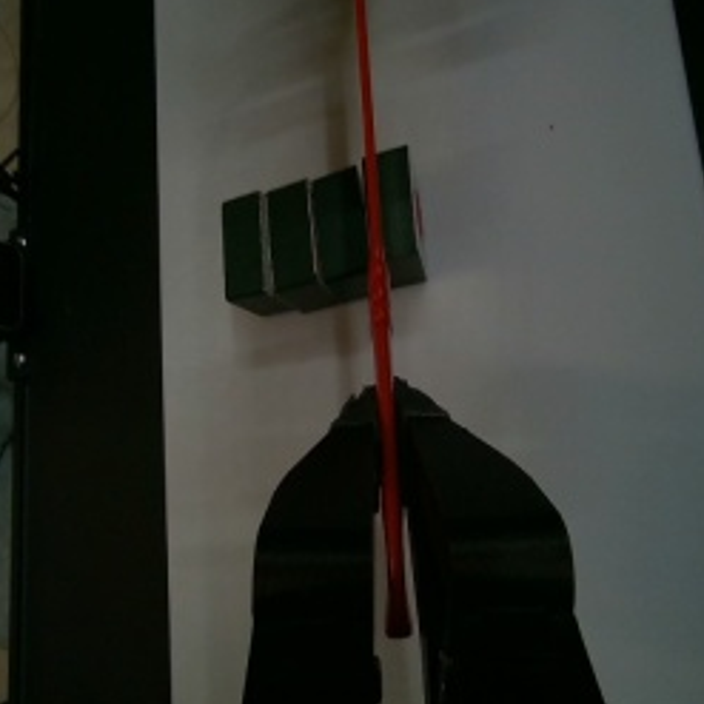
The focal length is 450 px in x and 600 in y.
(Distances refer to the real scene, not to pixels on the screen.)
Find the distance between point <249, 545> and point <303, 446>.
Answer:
4.9 centimeters
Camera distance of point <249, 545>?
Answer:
23.7 centimeters
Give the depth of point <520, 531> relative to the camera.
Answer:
7.3 centimeters
